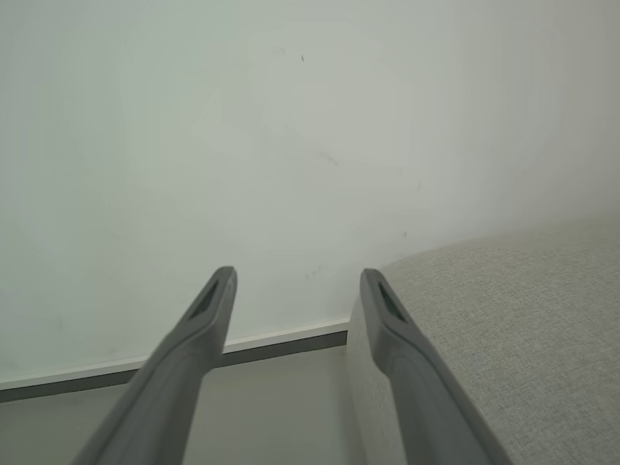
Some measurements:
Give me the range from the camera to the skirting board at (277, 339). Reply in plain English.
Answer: Somewhere near 69.3 cm.
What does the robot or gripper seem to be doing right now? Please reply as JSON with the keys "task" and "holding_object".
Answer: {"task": "no clear task under way; the open gripper is just facing into the room", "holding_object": false}
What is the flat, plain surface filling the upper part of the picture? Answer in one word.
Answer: Wall
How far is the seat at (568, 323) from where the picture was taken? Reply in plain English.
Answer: Around 23.3 cm.
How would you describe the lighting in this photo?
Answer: Soft, even and rather dim
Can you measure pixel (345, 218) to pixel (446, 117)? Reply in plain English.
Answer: Approximately 24.5 cm.
